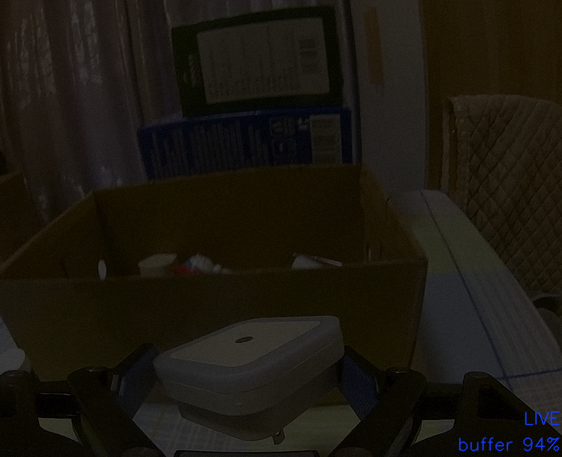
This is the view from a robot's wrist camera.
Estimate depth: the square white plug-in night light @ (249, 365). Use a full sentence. The z-distance from the camera to the square white plug-in night light @ (249, 365) is 9.5 cm.
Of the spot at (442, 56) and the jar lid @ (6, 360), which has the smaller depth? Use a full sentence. Looking at the spot at (442, 56) and the jar lid @ (6, 360), the camera sits closer to the jar lid @ (6, 360).
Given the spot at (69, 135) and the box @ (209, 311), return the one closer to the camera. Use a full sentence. Of the spot at (69, 135) and the box @ (209, 311), the camera is closer to the box @ (209, 311).
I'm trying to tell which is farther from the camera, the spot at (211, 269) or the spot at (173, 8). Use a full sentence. Comparing the spot at (173, 8) and the spot at (211, 269), the more distant object is the spot at (173, 8).
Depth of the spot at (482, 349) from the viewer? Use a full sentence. The distance from the camera to the spot at (482, 349) comes out to 29.2 cm.
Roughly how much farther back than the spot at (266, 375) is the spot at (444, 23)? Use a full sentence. Along the optical axis, the spot at (444, 23) is offset behind the spot at (266, 375) by 43.6 cm.
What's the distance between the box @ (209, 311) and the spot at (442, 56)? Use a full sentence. The distance of the box @ (209, 311) from the spot at (442, 56) is about 59.9 cm.
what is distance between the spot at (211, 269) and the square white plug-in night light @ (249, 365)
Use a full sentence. The actual distance between the spot at (211, 269) and the square white plug-in night light @ (249, 365) is close to 30.7 cm.
